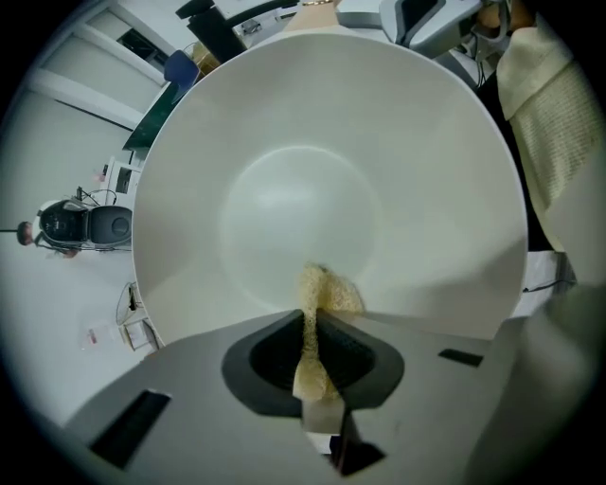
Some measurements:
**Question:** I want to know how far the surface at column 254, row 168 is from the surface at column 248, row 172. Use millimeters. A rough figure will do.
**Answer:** 8 millimeters

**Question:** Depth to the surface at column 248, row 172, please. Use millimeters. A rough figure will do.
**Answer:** Approximately 135 millimeters.

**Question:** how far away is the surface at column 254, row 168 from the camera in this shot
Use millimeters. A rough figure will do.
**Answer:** It's roughly 134 millimeters from the lens.

